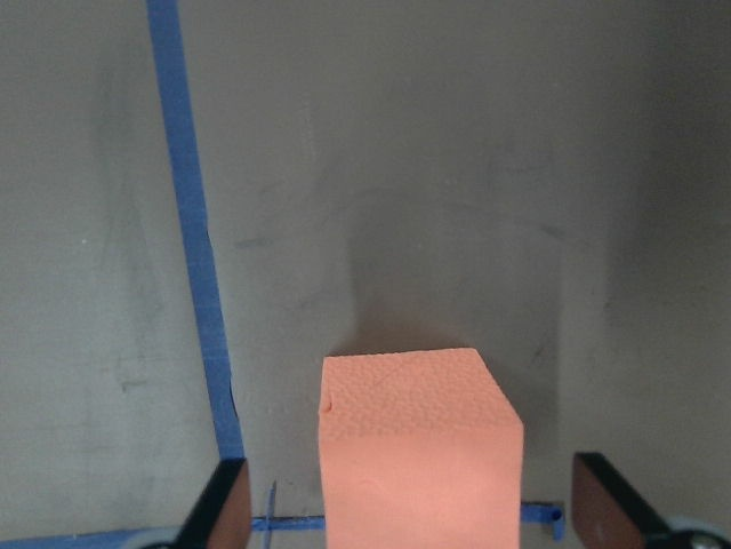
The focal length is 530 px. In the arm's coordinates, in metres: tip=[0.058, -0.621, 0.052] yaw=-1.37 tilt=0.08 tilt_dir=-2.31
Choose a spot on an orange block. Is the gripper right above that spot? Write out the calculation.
Orange block: pixel (416, 452)
Spot straight below the gripper: (407, 467)
Offset right in the image ≈ 0.002 m
Offset up in the image ≈ 0.010 m
Image right, in the arm's axes = (cos(yaw), sin(yaw)) = (cos(-1.37), sin(-1.37)) = (0.199, -0.980)
Image up, in the arm's axes = (-sin(yaw), cos(yaw)) = (0.980, 0.199)
Move = offset right × image right + offset up × image up = 0.002 × (0.199, -0.980) + 0.010 × (0.980, 0.199) = (0.010, 0.000) m
Target = tip + move = (0.058, -0.621) + (0.010, 0.000) = (0.068, -0.621) m
Distance to move = √(0.010² + 0.000²) = 0.010 m
Lined up (within 0.02 m)? 0.010 < 0.02, so yes
